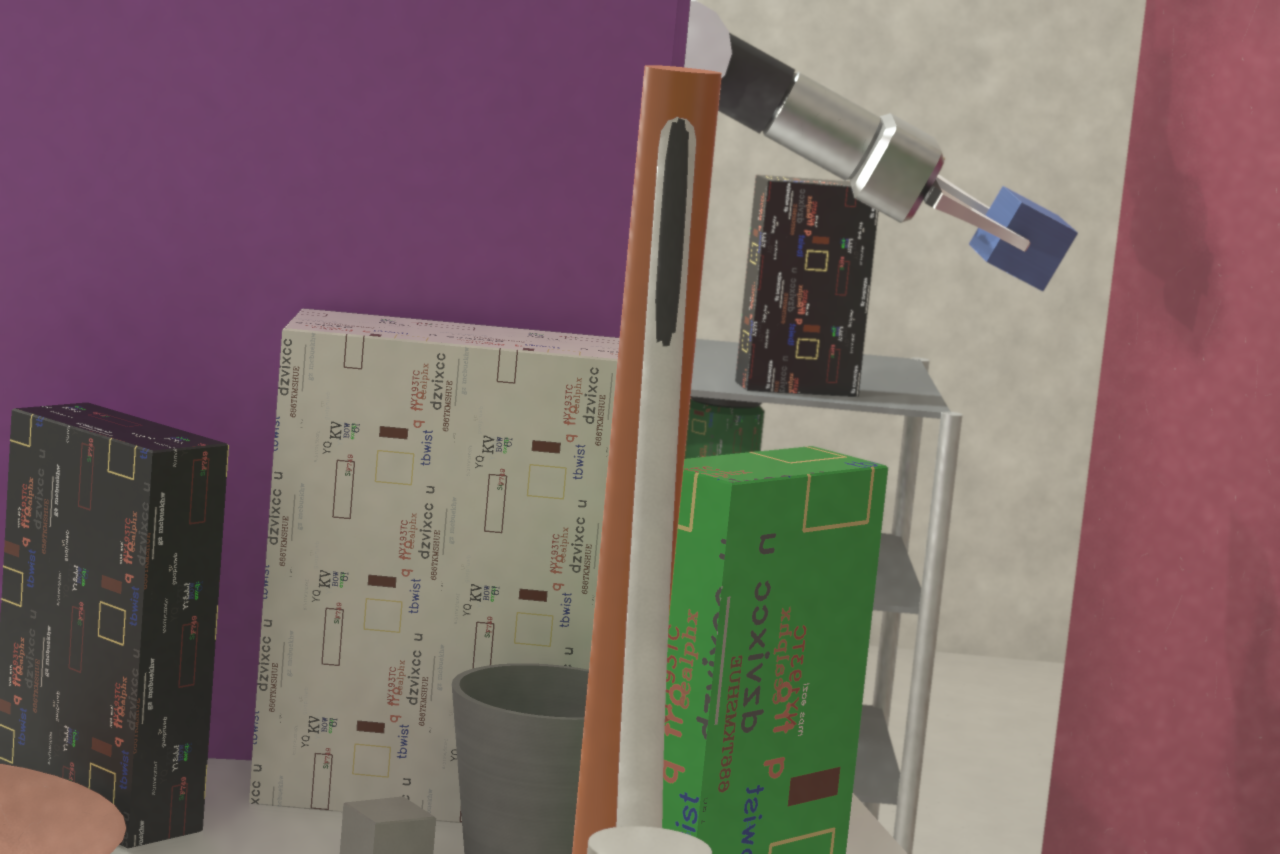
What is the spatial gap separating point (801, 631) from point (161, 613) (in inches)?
9.92

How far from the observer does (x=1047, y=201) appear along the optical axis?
462.0 centimetres

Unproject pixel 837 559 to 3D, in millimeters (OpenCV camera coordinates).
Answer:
(74, 50, 1071)

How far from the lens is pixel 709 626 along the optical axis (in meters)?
1.032

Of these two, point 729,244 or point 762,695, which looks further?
point 729,244

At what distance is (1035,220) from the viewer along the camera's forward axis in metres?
1.749

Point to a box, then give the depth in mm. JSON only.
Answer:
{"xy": [419, 542], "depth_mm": 1167}

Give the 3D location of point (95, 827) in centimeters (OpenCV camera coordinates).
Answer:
(-20.9, 15.4, 109.1)

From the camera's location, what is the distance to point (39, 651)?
114.9cm

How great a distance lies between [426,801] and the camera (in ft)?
3.895

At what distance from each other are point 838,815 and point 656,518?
413 mm

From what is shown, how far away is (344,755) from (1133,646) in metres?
0.822

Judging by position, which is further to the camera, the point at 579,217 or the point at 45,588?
the point at 579,217

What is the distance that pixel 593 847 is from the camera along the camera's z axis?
576mm

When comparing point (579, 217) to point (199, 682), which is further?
point (579, 217)

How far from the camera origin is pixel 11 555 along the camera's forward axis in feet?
3.796

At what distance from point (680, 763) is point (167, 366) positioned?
0.309 metres

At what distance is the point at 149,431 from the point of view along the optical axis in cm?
112.8
